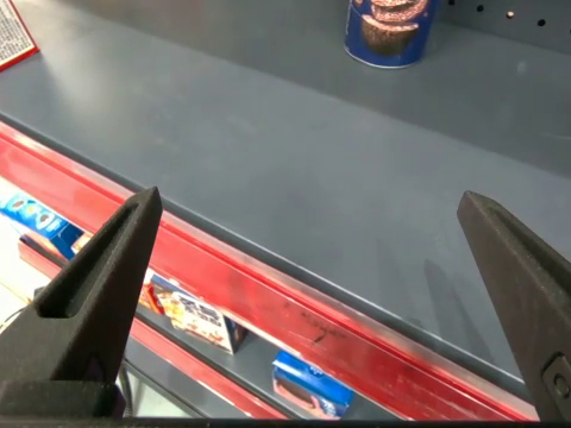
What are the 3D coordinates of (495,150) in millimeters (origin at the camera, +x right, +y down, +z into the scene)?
(135, -41, 249)

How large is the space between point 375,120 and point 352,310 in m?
0.14

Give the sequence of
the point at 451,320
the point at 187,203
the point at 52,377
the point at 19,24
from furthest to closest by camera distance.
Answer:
1. the point at 19,24
2. the point at 187,203
3. the point at 451,320
4. the point at 52,377

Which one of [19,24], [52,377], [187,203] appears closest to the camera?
[52,377]

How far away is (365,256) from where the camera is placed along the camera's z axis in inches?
7.97

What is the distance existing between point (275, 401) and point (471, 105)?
0.45 metres

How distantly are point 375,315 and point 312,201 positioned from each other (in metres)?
0.07

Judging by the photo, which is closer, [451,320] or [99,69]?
[451,320]

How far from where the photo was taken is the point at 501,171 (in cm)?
23.7

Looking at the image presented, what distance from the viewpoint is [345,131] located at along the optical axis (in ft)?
0.86

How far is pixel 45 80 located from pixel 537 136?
13.97 inches

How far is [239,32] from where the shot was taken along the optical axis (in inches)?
13.31

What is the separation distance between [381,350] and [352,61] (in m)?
0.23

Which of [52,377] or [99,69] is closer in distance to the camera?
[52,377]

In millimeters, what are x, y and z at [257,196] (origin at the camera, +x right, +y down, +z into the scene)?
(-16, -10, 226)

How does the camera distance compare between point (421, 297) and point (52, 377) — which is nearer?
point (52, 377)

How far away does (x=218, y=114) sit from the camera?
271 millimetres

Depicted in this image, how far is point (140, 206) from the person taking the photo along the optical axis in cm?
10.6

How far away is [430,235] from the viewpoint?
8.25 inches

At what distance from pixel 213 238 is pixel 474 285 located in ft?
0.44

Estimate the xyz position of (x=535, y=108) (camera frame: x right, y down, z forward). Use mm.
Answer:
(179, -75, 275)

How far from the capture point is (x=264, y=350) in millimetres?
572

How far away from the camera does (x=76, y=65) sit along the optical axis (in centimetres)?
30.5
